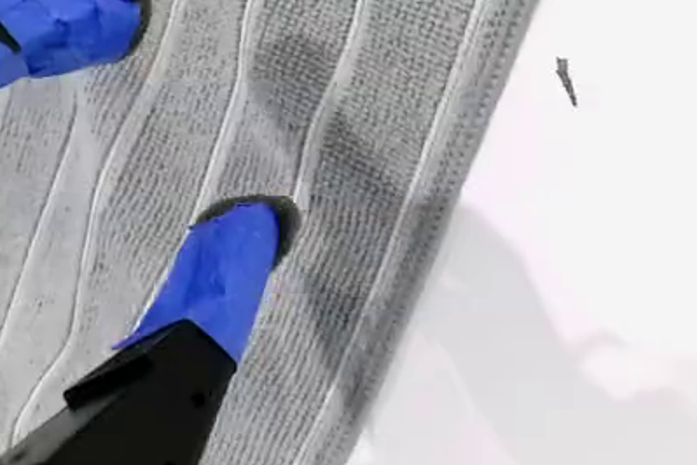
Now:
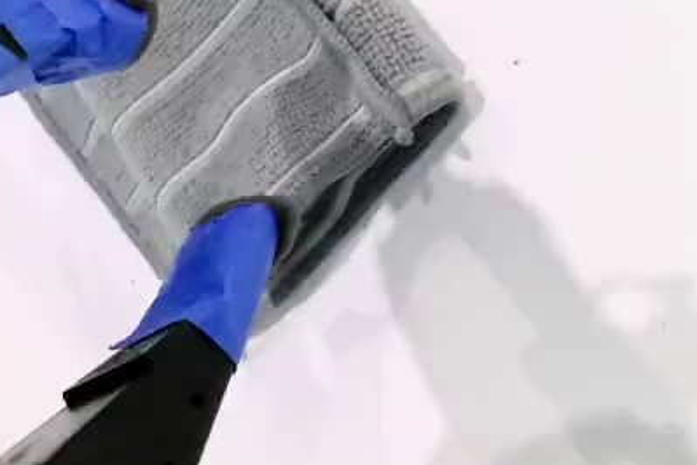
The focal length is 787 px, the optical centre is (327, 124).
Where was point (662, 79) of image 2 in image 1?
out of view
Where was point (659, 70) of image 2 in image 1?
out of view
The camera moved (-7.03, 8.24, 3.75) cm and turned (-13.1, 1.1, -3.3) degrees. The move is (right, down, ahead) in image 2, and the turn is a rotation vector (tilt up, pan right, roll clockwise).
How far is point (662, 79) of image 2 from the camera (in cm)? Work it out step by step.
Same point in image 1: out of view, so can't triangulate
Depth by eye: about 15.2 cm
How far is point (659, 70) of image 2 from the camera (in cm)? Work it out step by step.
Same point in image 1: out of view, so can't triangulate
Depth by eye: about 15.2 cm
